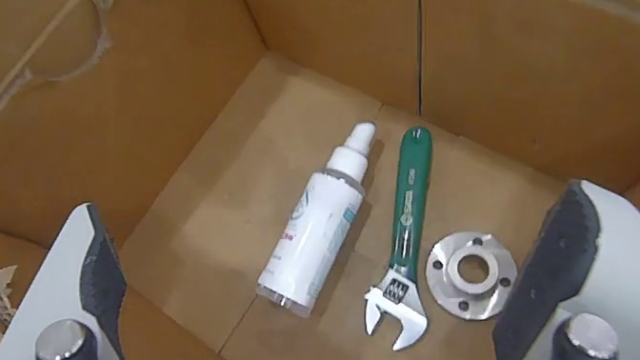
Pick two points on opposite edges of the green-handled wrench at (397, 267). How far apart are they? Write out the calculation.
Actual span ≈ 13.9 cm
Opposite edges: (395, 349), (400, 146)
Span in pixels = √((400 − 395)² + (349 − 146)²) = 203 px
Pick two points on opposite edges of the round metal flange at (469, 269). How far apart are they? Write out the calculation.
Actual span ≈ 5.7 cm
Opposite edges: (454, 315), (482, 231)
Span in pixels = √((482 − 454)² + (315 − 231)²) = 89 px
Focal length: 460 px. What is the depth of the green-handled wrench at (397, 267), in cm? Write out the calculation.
Distance from the camera = focal length × actual span / span in pixels = 460 × 13.9 / 203 = 31.5 cm
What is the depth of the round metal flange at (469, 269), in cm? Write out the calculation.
Distance from the camera = focal length × actual span / span in pixels = 460 × 5.7 / 89 = 29.5 cm
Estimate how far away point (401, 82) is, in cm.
31.2
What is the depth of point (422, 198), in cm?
31.3
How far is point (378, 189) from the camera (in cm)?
32.7
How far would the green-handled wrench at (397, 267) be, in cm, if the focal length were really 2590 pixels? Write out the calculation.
Distance from the camera = focal length × actual span / span in pixels = 2590 × 13.9 / 203 = 177.3 cm
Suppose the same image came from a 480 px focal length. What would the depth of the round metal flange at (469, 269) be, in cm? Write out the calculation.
Distance from the camera = focal length × actual span / span in pixels = 480 × 5.7 / 89 = 30.7 cm
